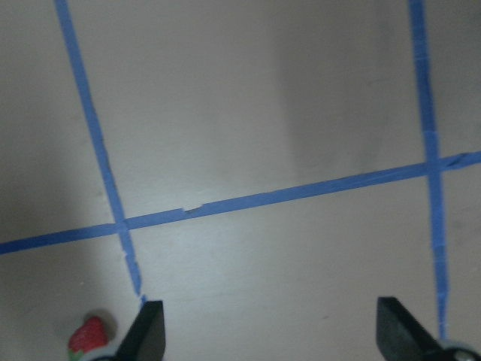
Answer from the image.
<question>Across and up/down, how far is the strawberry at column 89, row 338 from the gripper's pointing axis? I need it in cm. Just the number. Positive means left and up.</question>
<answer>[14.1, -8.6]</answer>
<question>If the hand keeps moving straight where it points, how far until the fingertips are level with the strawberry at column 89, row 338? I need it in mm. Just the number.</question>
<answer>121</answer>
